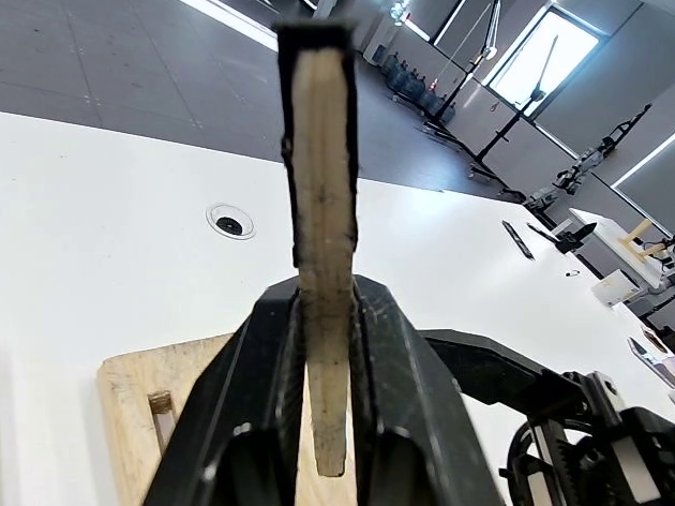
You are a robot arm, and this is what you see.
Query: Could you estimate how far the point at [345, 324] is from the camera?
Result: 7.8 cm
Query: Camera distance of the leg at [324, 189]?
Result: 6.3 cm
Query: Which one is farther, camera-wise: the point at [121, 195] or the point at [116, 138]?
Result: the point at [116, 138]
